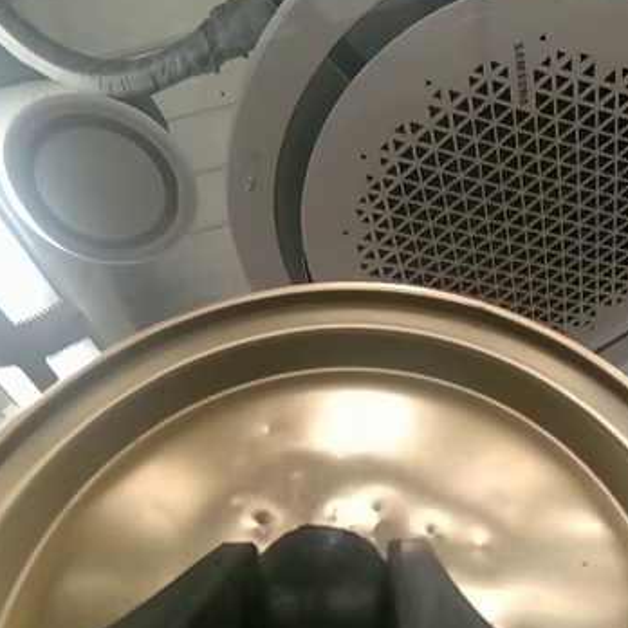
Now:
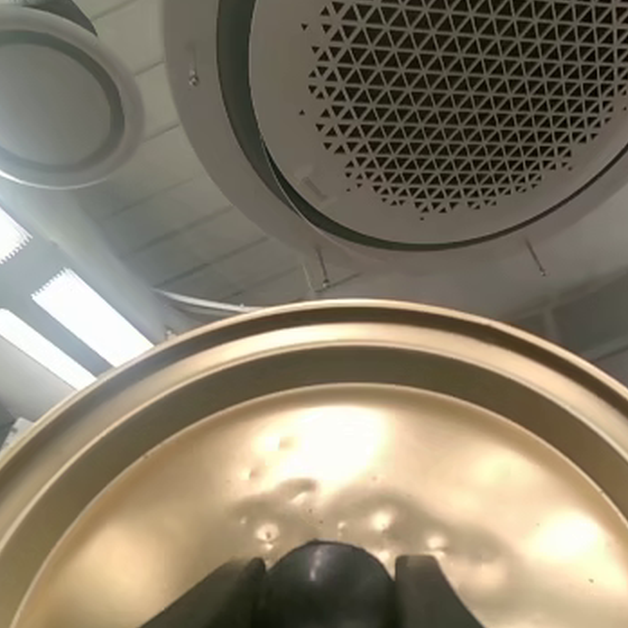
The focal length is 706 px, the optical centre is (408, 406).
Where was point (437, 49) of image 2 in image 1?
[483, 197]
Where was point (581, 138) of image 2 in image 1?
[607, 301]
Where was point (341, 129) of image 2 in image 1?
[380, 253]
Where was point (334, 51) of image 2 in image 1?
[387, 183]
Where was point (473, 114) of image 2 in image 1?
[508, 261]
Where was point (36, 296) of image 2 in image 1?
[51, 360]
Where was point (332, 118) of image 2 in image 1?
[374, 242]
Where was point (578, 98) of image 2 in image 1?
[609, 264]
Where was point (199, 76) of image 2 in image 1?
[256, 183]
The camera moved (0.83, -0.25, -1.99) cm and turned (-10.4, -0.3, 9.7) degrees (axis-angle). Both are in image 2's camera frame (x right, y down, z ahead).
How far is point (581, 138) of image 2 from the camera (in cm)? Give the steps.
In image 1: (607, 301)
Lens distortion: small
Corrected for the turn = (607, 301) rotated by (10.4, 0.3, -9.7) degrees = (588, 130)
Shift in y = 130 - 138 = -8 px, too small to triangulate
Depth ≈ 136.7 cm
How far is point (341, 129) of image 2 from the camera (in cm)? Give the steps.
In image 1: (380, 253)
Lens distortion: small
Corrected for the turn = (380, 253) rotated by (10.4, 0.3, -9.7) degrees = (344, 120)
Shift in y = 120 - 129 = -9 px, too small to triangulate
Depth ≈ 120.3 cm
